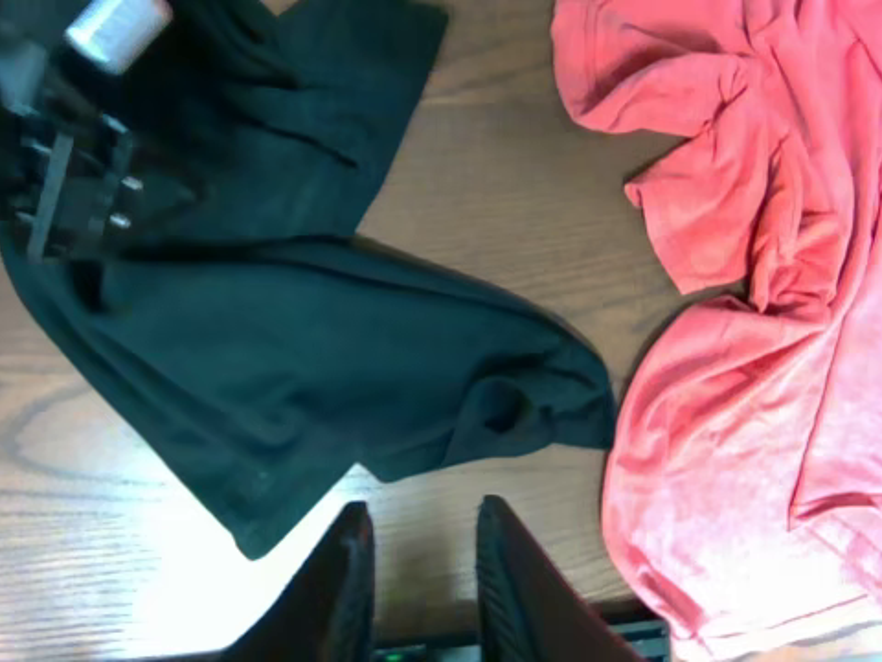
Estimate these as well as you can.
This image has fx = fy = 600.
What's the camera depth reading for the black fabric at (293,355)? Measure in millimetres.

About 403 millimeters from the camera.

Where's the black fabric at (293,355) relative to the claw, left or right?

Left for the black fabric at (293,355).

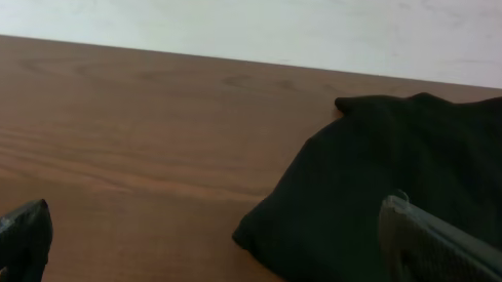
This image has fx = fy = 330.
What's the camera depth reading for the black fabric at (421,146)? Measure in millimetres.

About 407 millimeters from the camera.

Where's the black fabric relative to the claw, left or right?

Right for the black fabric.

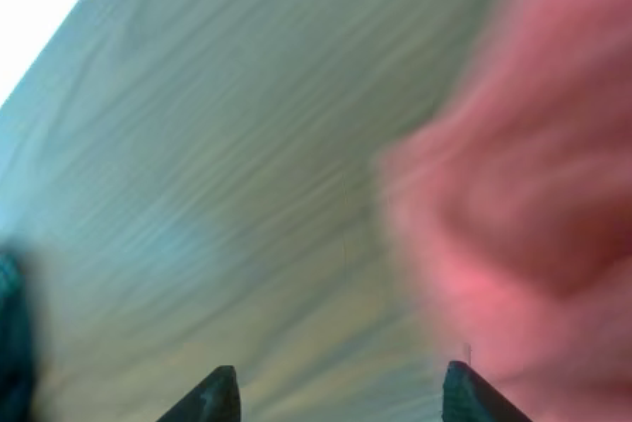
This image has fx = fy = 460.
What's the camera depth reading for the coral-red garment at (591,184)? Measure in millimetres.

About 131 millimeters from the camera.

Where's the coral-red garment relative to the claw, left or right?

Right for the coral-red garment.

